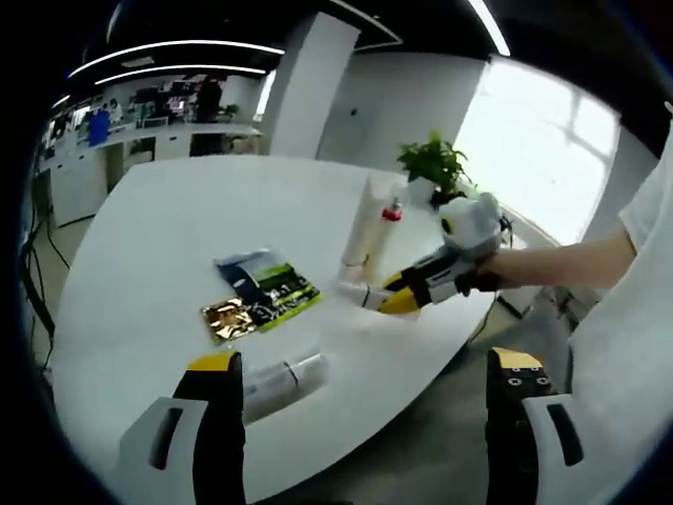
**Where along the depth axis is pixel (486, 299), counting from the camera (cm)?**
48.7

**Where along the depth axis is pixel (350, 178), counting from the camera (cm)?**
105.6

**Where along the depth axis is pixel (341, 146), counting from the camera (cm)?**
312.9

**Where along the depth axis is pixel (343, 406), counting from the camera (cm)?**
20.4

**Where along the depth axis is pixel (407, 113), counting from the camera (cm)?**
231.7

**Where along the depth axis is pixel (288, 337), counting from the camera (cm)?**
25.8

